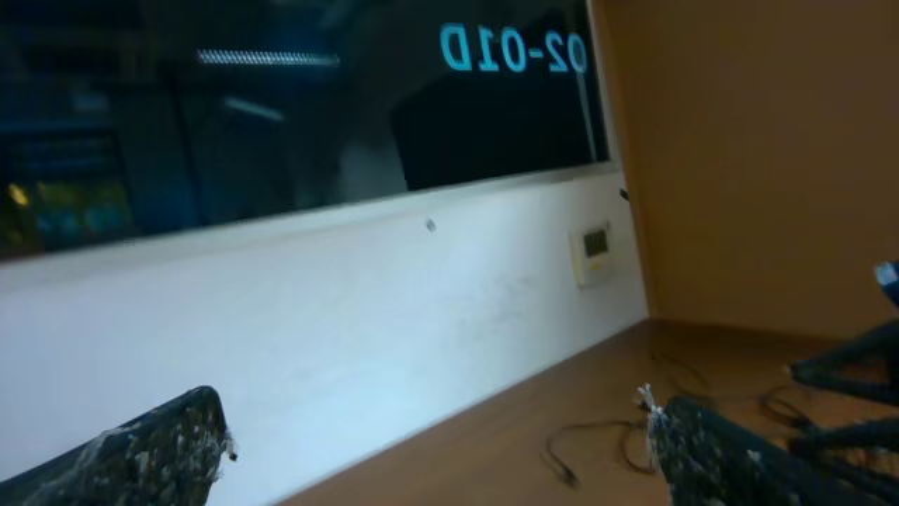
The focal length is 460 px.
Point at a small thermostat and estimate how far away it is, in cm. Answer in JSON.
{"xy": [592, 252], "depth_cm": 100.8}
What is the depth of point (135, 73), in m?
0.575
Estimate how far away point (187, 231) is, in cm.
59.6
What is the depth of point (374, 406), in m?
0.719
